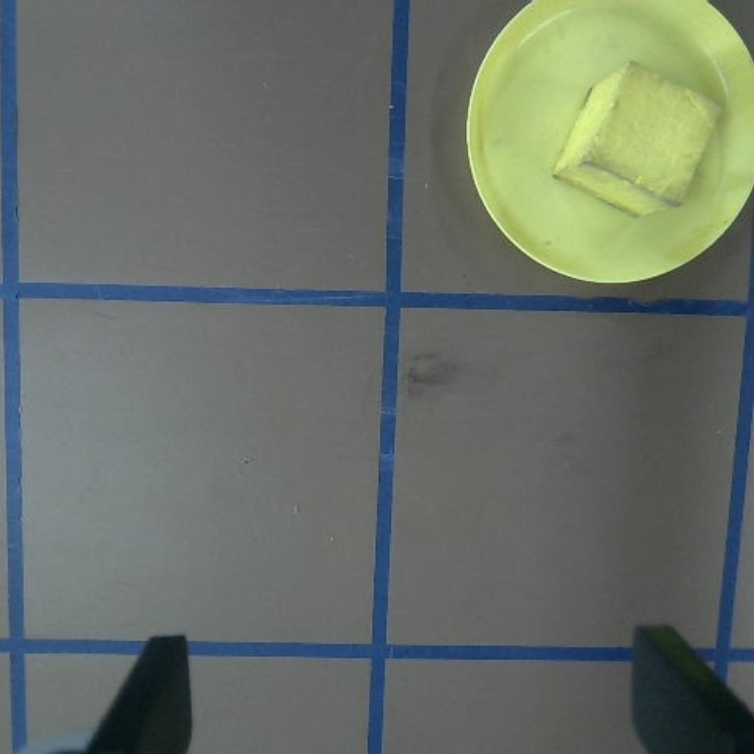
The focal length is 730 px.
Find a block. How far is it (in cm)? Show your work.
Location: (641, 129)
Edge pixels: (609, 203), (667, 80)
Apparent span = √((667 - 609)² + (203 - 80)²) = 136 px
Actual span ≈ 7.6 cm
Distance from the camera = focal length × actual span / apparent span = 730 × 7.6 / 136 = 40.8 cm
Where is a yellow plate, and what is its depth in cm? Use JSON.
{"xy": [561, 46], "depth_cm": 45.0}
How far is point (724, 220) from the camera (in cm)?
45.3
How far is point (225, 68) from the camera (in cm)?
45.0
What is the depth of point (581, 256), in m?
0.463
